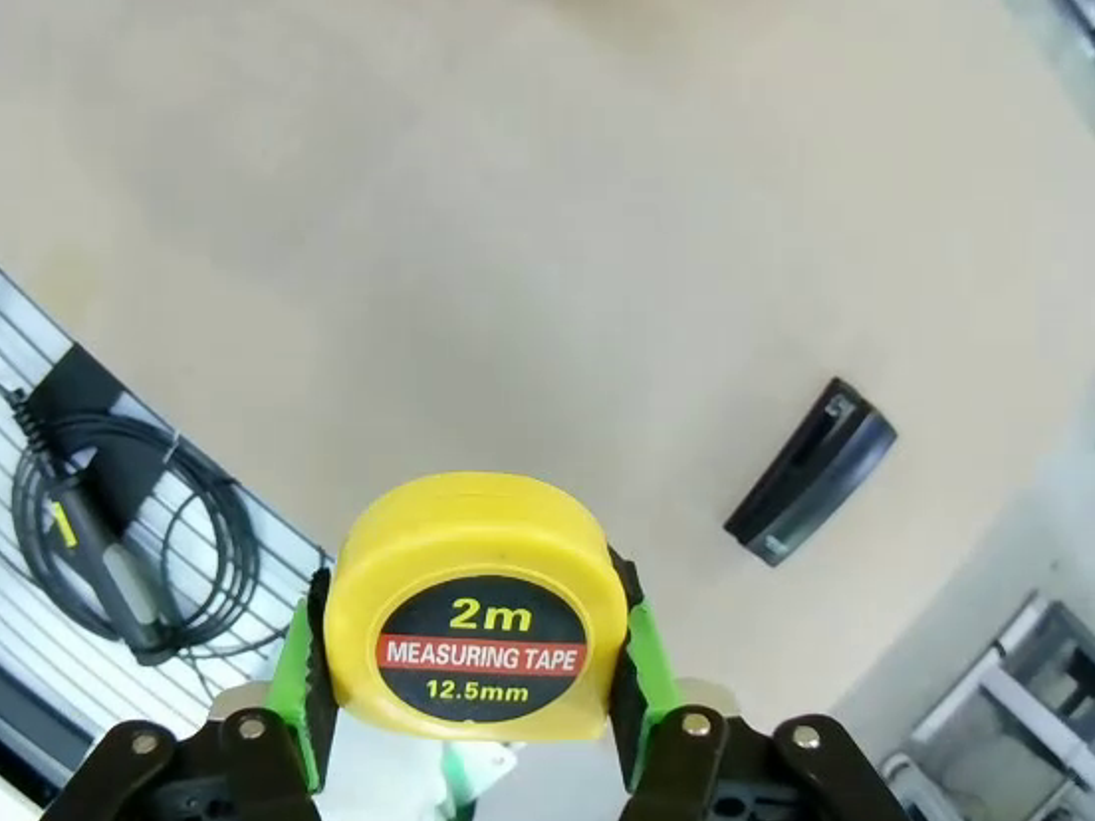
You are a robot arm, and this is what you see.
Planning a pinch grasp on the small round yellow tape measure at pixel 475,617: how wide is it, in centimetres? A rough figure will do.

around 5 centimetres

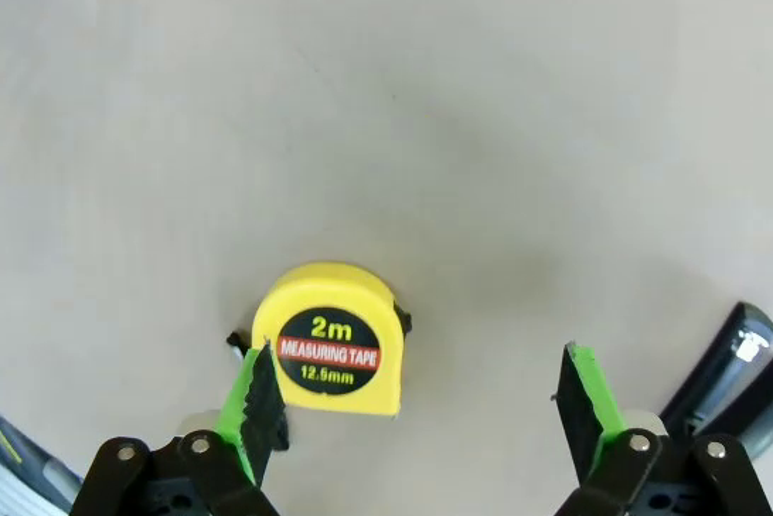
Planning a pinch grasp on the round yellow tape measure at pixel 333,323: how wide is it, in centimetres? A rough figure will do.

around 6 centimetres

